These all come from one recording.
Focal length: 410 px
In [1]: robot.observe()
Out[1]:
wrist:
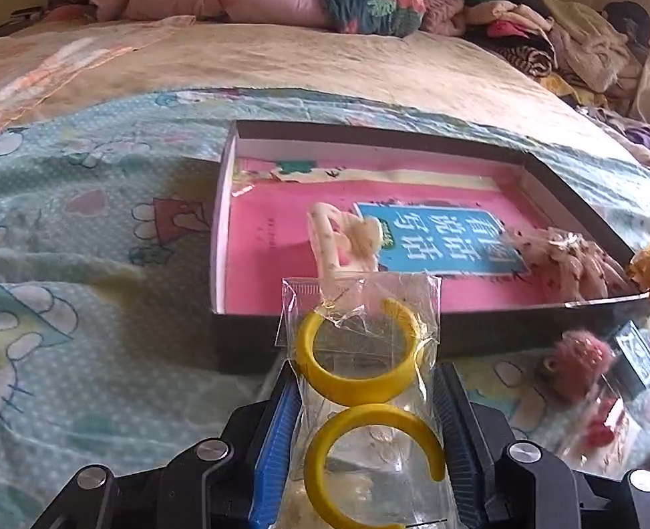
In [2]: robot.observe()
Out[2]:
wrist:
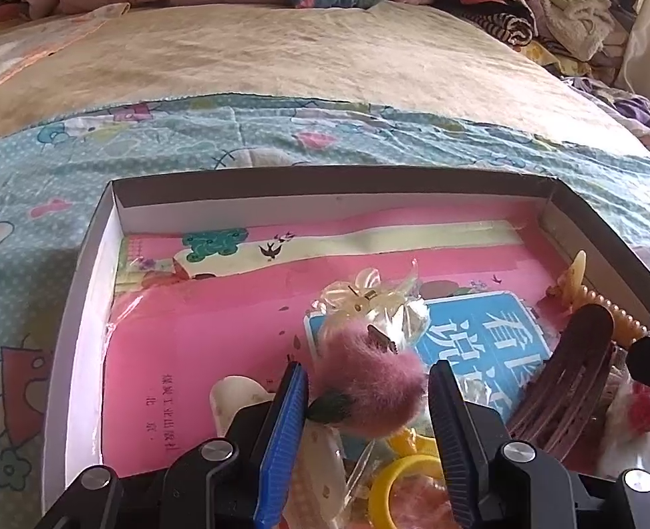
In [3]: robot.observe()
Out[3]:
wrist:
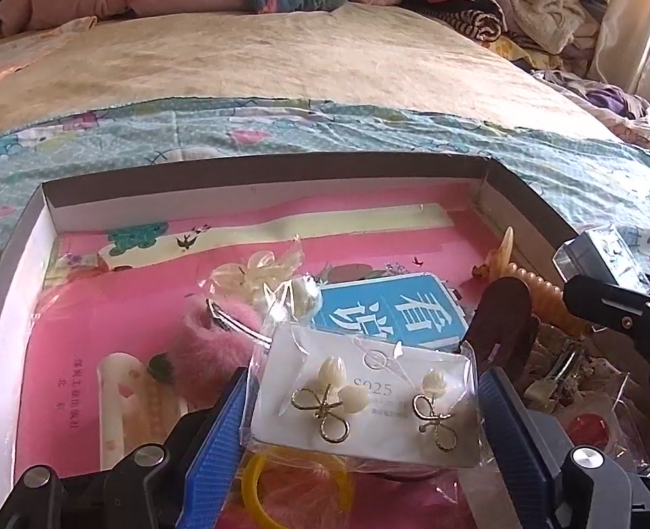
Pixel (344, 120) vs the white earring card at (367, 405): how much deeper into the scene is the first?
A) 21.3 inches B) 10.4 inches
B) 10.4 inches
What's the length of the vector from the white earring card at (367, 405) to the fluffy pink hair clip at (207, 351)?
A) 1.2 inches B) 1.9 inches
B) 1.9 inches
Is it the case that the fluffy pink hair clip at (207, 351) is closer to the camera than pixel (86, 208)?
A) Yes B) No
A) Yes
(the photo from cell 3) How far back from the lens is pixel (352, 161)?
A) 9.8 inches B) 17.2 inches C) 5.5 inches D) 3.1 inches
A) 9.8 inches
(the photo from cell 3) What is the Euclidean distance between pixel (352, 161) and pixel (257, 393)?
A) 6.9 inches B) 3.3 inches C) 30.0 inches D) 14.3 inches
A) 6.9 inches
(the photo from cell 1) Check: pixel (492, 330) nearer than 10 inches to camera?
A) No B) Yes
B) Yes
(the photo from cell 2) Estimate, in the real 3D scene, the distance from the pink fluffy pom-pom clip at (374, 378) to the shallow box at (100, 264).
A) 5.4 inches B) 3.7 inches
A) 5.4 inches
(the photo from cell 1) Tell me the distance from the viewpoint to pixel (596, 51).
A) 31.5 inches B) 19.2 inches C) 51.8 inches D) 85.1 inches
C) 51.8 inches
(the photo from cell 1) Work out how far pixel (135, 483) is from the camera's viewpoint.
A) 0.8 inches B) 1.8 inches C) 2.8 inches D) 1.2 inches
C) 2.8 inches
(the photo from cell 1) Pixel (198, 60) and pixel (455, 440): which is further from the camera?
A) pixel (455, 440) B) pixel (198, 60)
B) pixel (198, 60)
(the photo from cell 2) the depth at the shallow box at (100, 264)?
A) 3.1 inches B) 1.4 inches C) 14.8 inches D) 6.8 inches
D) 6.8 inches
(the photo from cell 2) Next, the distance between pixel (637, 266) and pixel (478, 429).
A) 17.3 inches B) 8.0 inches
B) 8.0 inches
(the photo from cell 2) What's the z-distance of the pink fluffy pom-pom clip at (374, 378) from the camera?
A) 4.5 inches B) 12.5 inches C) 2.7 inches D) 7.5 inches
A) 4.5 inches
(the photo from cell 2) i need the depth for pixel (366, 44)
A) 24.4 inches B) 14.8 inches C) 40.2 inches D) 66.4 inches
A) 24.4 inches
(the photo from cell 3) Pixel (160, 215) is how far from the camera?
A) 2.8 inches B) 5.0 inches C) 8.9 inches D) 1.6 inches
C) 8.9 inches
